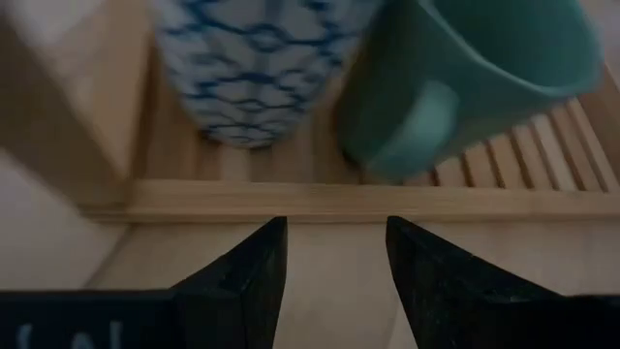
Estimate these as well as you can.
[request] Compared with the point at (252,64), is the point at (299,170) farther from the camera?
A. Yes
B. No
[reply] A
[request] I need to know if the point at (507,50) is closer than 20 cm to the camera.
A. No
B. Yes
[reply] B
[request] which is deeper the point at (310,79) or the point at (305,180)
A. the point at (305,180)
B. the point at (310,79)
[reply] A
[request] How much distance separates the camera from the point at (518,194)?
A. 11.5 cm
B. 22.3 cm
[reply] B
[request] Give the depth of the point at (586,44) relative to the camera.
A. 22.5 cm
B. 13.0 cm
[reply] B
